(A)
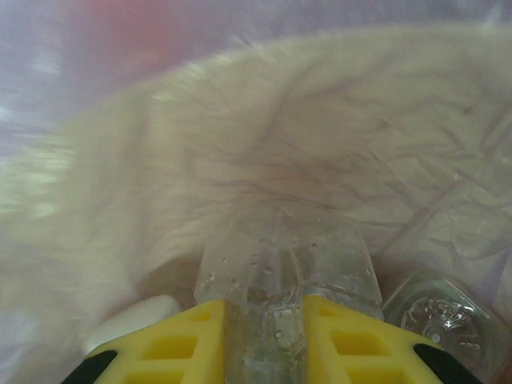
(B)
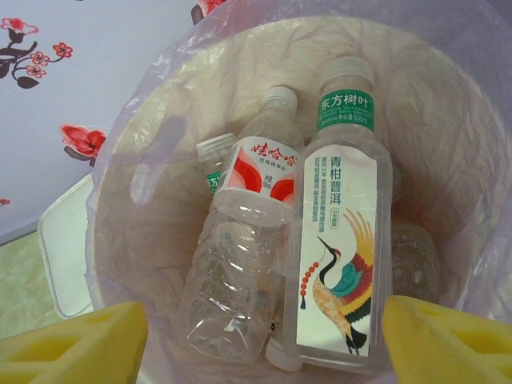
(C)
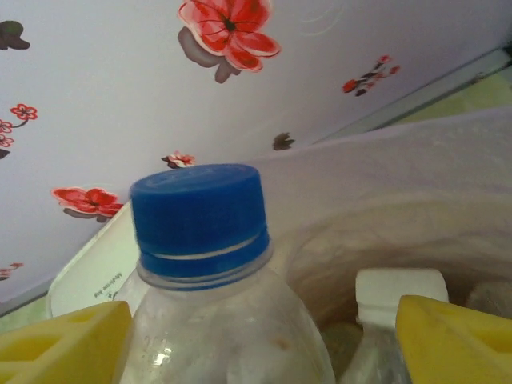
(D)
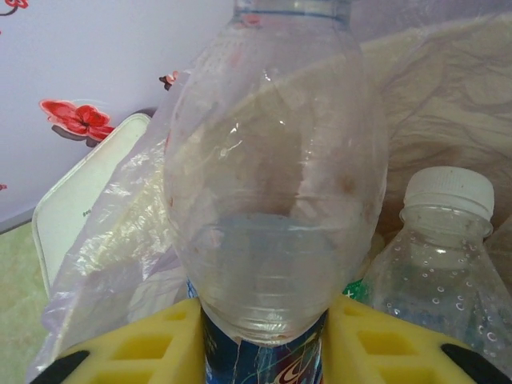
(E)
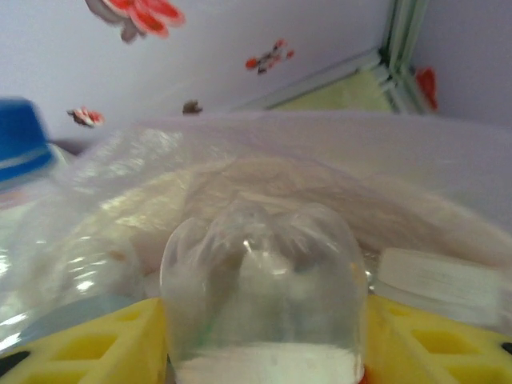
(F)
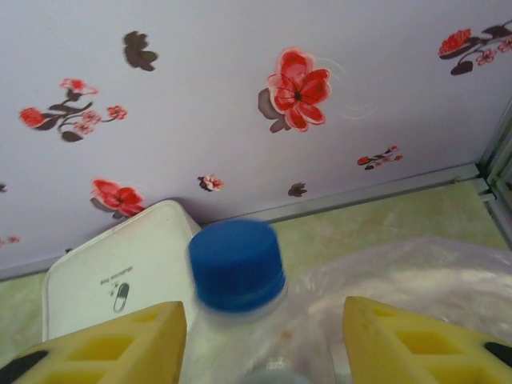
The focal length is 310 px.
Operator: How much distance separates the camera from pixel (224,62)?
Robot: Pixel (224,62) sits 12.7in from the camera.
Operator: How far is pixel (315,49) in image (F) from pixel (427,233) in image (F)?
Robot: The actual distance between pixel (315,49) in image (F) and pixel (427,233) in image (F) is close to 12.3in.
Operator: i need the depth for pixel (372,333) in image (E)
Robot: Pixel (372,333) in image (E) lies at roughly 3.2in from the camera.
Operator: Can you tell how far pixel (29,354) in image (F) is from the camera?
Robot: The depth at pixel (29,354) in image (F) is 2.5in.
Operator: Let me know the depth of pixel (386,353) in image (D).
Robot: Relative to the camera, pixel (386,353) in image (D) sits at a depth of 2.8in.
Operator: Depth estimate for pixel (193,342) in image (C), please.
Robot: Seen from the camera, pixel (193,342) in image (C) lies at a depth of 3.4in.
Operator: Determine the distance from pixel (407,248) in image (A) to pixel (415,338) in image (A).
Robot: Measured point to point, pixel (407,248) in image (A) and pixel (415,338) in image (A) are 3.7in apart.
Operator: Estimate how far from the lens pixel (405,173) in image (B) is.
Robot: The depth at pixel (405,173) in image (B) is 11.5in.
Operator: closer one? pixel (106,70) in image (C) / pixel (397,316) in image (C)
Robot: In the comparison between pixel (106,70) in image (C) and pixel (397,316) in image (C), the closer to the camera is pixel (397,316) in image (C).
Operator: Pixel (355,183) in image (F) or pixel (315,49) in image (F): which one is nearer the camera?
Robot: Between pixel (315,49) in image (F) and pixel (355,183) in image (F), the nearer to the camera turns out to be pixel (315,49) in image (F).
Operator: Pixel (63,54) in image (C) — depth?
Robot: The camera sees pixel (63,54) in image (C) at a depth of 10.2in.
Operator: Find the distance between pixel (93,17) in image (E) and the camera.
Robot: From where the picture was taken, pixel (93,17) in image (E) is about 12.0in away.
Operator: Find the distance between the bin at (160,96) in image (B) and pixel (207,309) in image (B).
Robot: The actual distance between the bin at (160,96) in image (B) and pixel (207,309) in image (B) is close to 6.4in.
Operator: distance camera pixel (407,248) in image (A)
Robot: The range from the camera to pixel (407,248) in image (A) is 6.0in.
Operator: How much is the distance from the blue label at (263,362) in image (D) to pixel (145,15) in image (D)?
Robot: The distance separating the blue label at (263,362) in image (D) and pixel (145,15) in image (D) is roughly 13.6in.
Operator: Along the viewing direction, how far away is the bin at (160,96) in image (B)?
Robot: Looking through the camera, the bin at (160,96) in image (B) is about 9.6in away.
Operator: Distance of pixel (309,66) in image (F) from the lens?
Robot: The z-distance from the camera to pixel (309,66) in image (F) is 13.2in.
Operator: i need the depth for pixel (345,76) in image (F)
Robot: The distance from the camera to pixel (345,76) in image (F) comes out to 13.8in.
